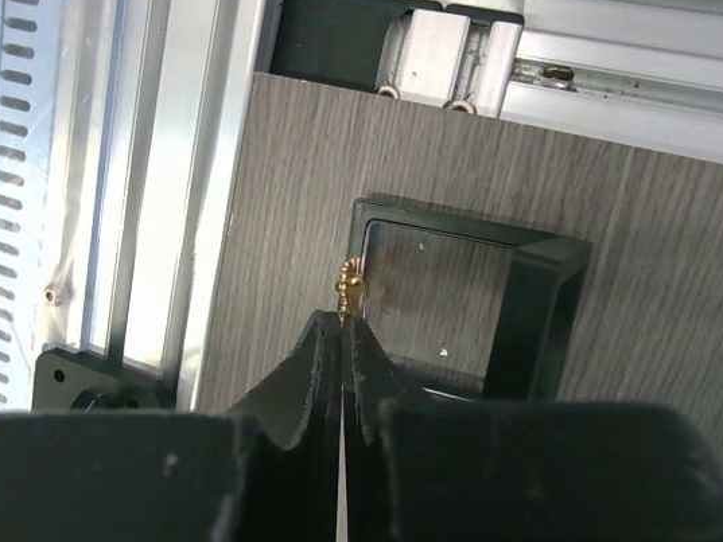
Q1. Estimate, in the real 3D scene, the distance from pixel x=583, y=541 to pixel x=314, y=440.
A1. About 4.8 centimeters.

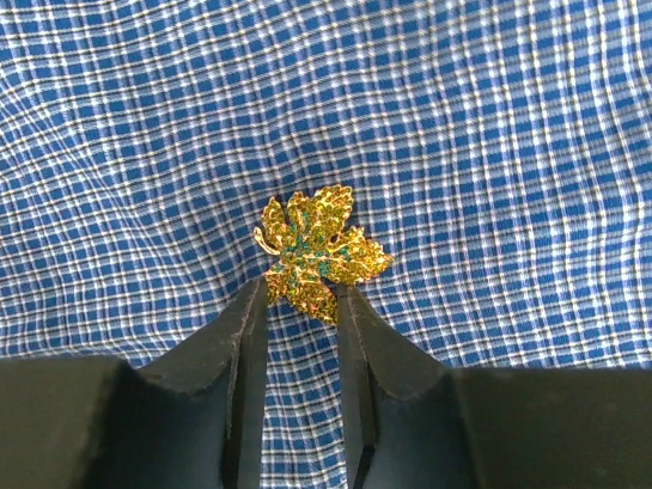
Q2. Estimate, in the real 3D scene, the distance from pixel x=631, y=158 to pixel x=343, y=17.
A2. About 9.3 centimeters.

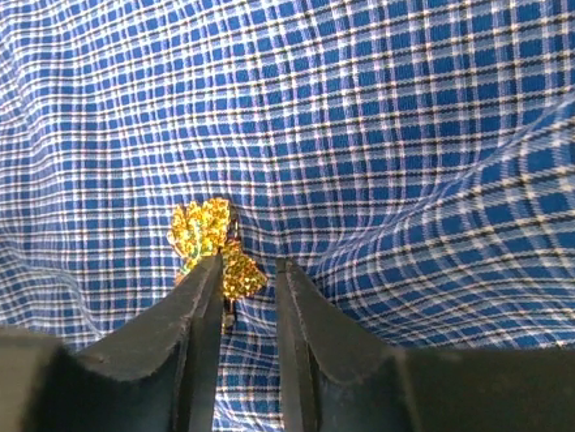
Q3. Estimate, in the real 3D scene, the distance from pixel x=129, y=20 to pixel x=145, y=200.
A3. About 6.0 centimeters.

